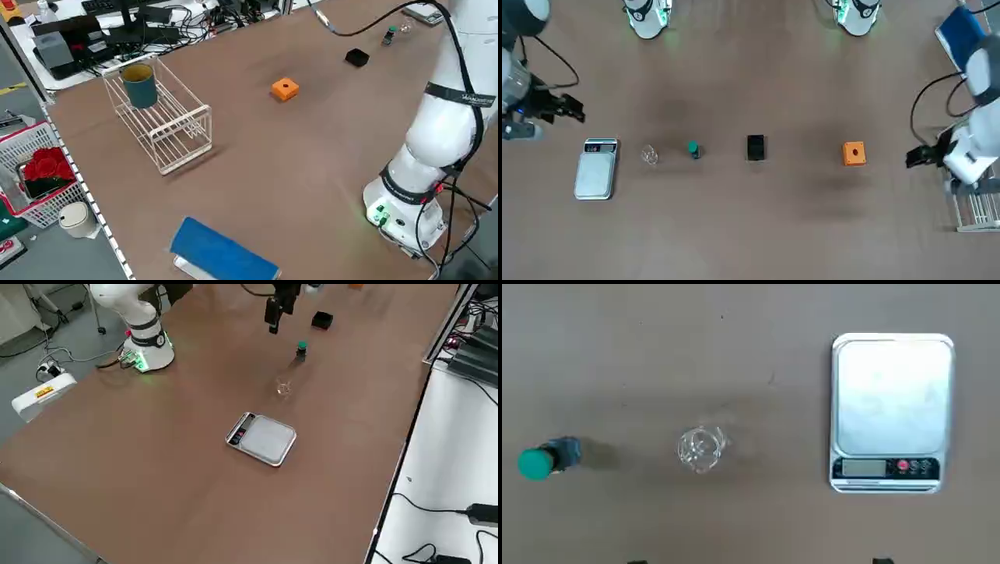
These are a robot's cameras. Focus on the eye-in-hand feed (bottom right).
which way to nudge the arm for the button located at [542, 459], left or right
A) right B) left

B

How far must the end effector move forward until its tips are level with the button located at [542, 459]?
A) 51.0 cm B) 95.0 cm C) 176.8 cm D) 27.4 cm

D

